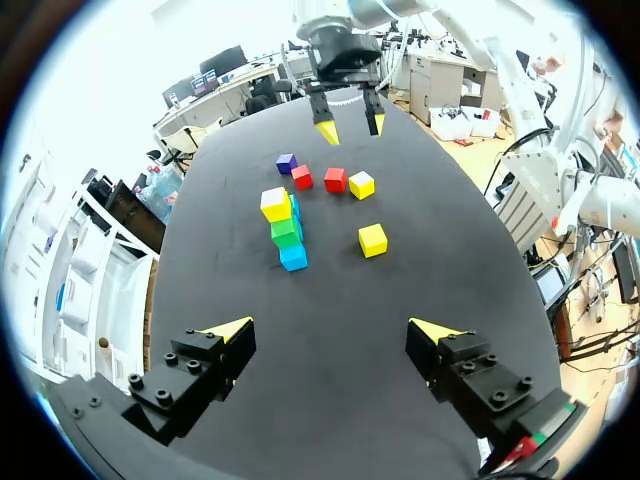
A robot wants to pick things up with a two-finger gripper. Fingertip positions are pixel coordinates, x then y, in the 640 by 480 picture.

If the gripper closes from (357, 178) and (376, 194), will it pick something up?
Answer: Yes

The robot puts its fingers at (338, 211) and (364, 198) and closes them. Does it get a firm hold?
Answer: No

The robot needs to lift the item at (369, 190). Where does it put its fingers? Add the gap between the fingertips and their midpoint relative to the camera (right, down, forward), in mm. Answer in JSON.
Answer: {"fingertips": [[354, 204], [371, 176]], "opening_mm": 73, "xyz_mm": [58, -94, 347]}

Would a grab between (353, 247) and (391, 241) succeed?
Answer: Yes

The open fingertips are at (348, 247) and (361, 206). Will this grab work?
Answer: No

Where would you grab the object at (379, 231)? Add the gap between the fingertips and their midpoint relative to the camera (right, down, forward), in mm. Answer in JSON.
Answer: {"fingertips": [[354, 249], [390, 239]], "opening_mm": 53, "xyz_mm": [60, 0, 292]}

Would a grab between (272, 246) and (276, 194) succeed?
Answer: Yes

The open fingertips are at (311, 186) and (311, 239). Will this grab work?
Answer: No

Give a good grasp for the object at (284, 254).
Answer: [[262, 225], [301, 210]]

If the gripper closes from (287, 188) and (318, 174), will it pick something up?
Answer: Yes

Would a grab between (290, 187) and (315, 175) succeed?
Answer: Yes

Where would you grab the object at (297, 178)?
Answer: [[290, 186], [315, 176]]

